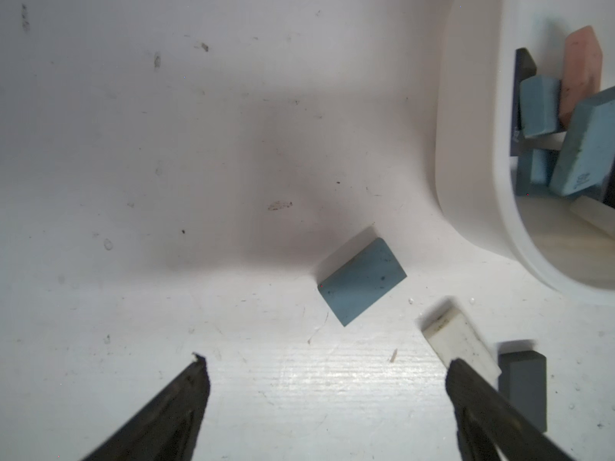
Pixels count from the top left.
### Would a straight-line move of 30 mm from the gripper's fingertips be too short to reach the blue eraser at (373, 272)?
yes

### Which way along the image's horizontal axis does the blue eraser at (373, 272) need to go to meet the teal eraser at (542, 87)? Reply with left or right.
right

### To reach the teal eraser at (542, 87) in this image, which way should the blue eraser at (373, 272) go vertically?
up

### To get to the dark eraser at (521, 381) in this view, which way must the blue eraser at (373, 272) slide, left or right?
right

